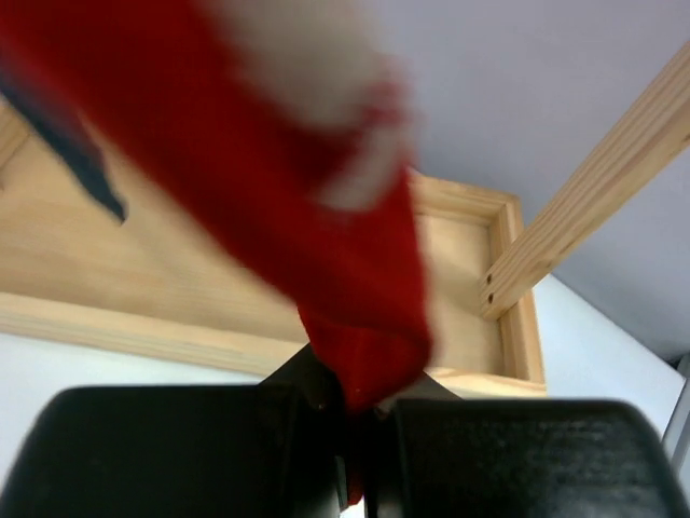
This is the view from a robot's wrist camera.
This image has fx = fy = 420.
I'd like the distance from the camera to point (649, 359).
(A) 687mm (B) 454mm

B

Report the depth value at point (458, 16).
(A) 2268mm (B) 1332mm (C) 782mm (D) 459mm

D

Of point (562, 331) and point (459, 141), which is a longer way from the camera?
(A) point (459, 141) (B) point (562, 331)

A

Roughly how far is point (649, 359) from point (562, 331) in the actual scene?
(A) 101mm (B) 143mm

A

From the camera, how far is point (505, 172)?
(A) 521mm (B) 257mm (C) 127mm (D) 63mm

A

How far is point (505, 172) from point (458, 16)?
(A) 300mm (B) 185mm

B

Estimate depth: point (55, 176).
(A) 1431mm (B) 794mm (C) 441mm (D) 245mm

C

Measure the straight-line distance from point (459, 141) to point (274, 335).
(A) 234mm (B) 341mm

B

